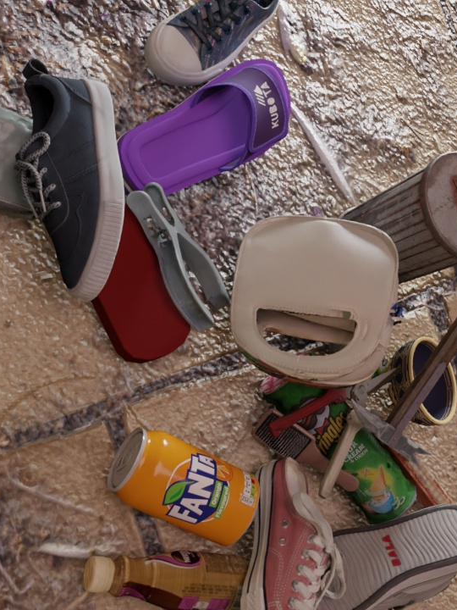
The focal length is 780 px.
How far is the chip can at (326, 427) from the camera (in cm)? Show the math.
Opposite edges: (268, 376), (403, 514)
True span parallel to the image plane ≈ 22.7 cm
Span in pixels = sqrt((403 - 268)^2 + (514 - 376)^2) = 193 px
Distance = focal length * true span / span in pixels = 780 * 22.7 / 193 = 91.7 cm
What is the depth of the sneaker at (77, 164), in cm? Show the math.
Opposite edges: (42, 64), (76, 297)
True span parallel to the image plane ≈ 22.4 cm
Span in pixels = sqrt((76 - 42)^2 + (297 - 64)^2) = 235 px
Distance = focal length * true span / span in pixels = 780 * 22.4 / 235 = 74.3 cm
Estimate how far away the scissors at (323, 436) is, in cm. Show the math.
Opposite edges: (261, 382), (348, 485)
True span parallel to the image plane ≈ 15.0 cm
Span in pixels = sqrt((348 - 261)^2 + (485 - 382)^2) = 135 px
Distance = focal length * true span / span in pixels = 780 * 15.0 / 135 = 86.7 cm
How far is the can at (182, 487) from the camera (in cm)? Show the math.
Opposite edges: (116, 453), (252, 520)
True span parallel to the image plane ≈ 15.5 cm
Span in pixels = sqrt((252 - 116)^2 + (520 - 453)^2) = 152 px
Distance = focal length * true span / span in pixels = 780 * 15.5 / 152 = 79.5 cm
